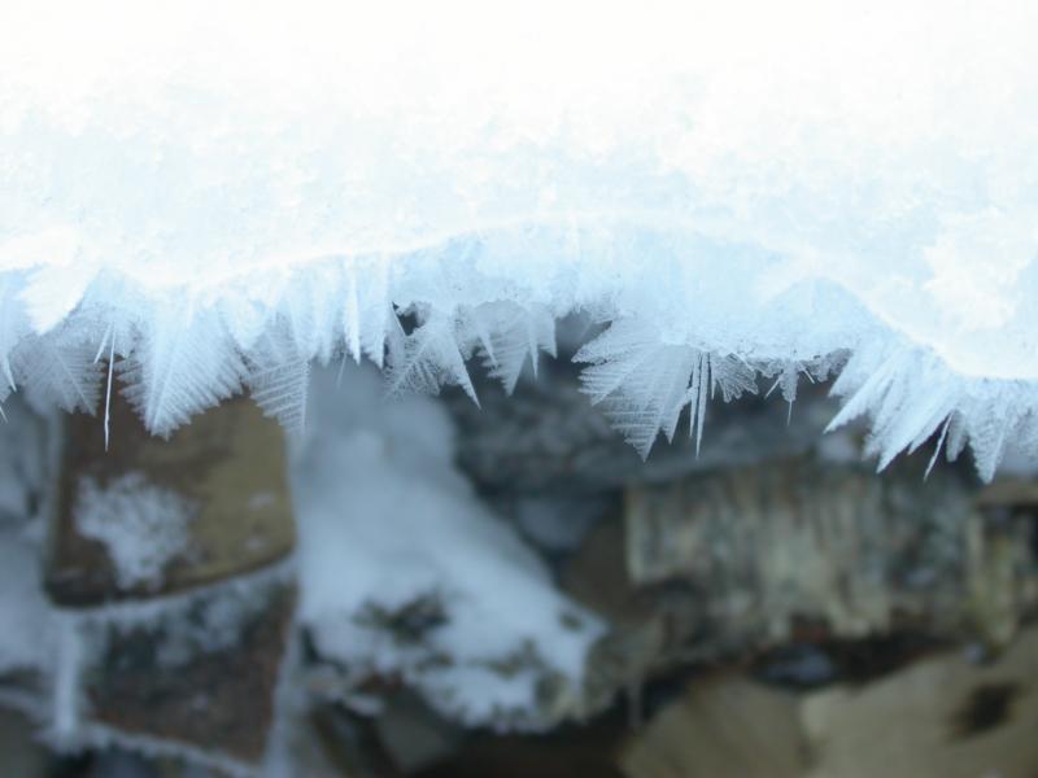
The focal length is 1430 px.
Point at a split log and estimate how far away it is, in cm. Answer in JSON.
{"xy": [152, 498], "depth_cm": 63.3}
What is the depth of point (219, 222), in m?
0.426
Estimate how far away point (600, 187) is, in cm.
43.3
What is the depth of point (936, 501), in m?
0.769
